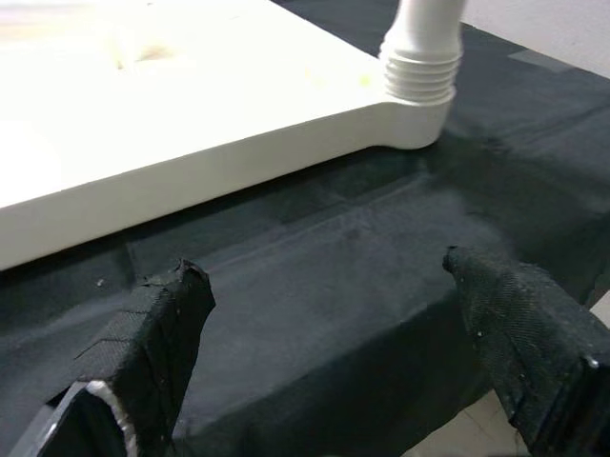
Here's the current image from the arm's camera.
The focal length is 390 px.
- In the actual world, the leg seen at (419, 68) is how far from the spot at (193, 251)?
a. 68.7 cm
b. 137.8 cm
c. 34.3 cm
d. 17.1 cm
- d.
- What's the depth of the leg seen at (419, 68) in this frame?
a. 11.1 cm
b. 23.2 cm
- b.
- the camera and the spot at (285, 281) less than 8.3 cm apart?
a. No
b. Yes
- a.
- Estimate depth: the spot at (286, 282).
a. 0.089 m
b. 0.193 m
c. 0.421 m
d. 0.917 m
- b.
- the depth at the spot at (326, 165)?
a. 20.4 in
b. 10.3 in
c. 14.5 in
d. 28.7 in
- b.
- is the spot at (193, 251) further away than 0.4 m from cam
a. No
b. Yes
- a.
